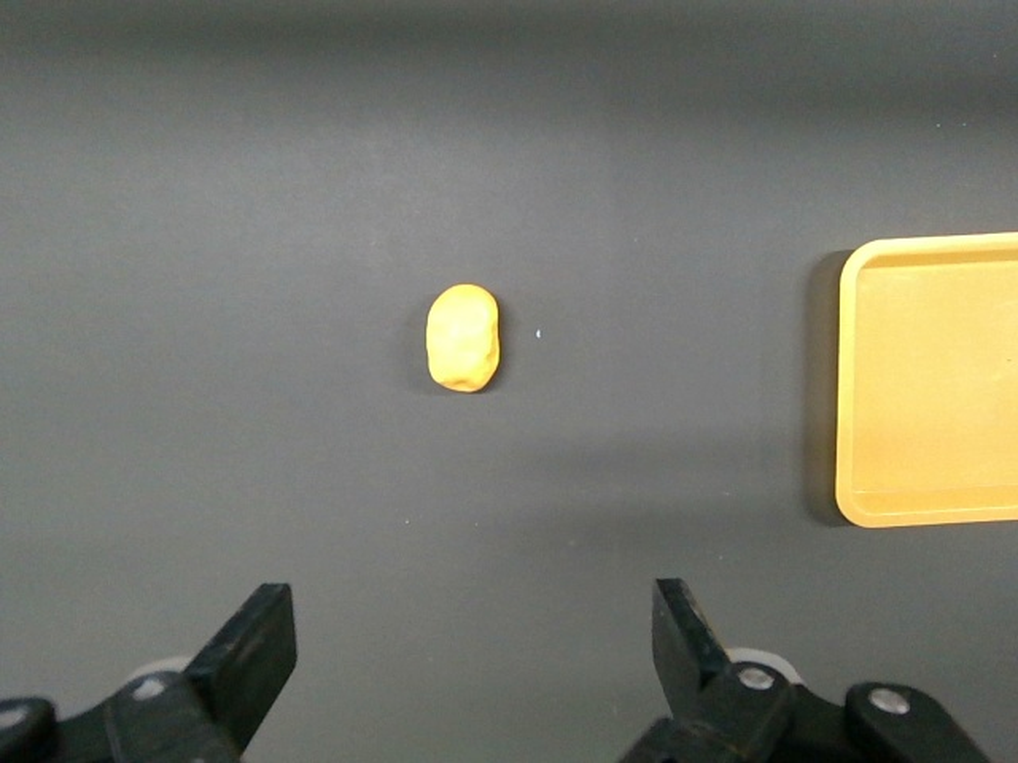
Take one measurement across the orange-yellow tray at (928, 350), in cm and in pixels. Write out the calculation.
Real size: about 26.3 cm
Opposite edges: (926, 239), (926, 523)
Apparent size = 523 - 239 = 284 px
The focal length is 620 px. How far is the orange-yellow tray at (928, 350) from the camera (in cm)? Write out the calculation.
Depth = focal length * real size / apparent size = 620 * 26.3 / 284 = 57.4 cm
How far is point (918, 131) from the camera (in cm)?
55.0
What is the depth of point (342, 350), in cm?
57.5
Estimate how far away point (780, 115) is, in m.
0.547
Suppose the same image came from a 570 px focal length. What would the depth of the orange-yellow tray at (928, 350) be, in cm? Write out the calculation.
Depth = focal length * real size / apparent size = 570 * 26.3 / 284 = 52.8 cm
